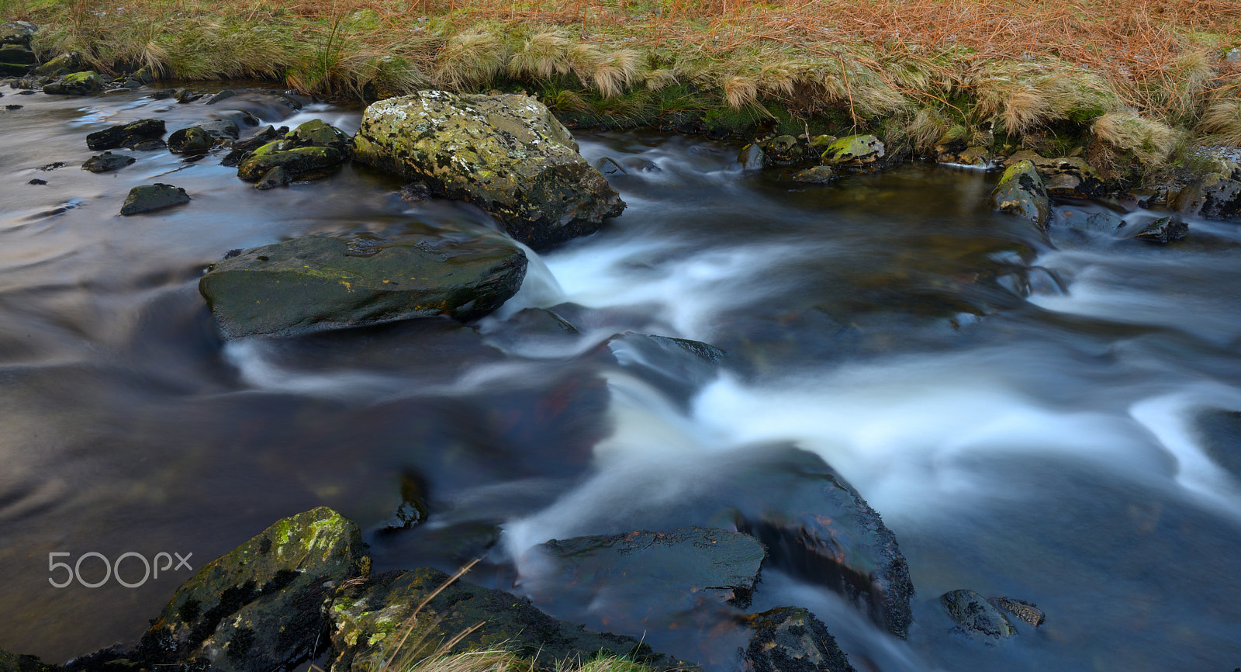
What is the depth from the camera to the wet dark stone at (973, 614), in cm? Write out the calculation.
Opposite edges: (949, 591), (999, 639)
True span across the view ≈ 30.1 cm
Apparent span = √((999 - 949)² + (639 - 591)²) = 69 px
Focal length ≈ 700 px
Distance from the camera = focal length × true span / apparent span = 700 × 30.1 / 69 = 305.4 cm
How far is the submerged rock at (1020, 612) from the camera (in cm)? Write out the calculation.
Opposite edges: (992, 597), (1043, 623)
True span across the view ≈ 25.4 cm
Apparent span = √((1043 - 992)² + (623 - 597)²) = 57 px
Distance from the camera = focal length × true span / apparent span = 700 × 25.4 / 57 = 311.9 cm
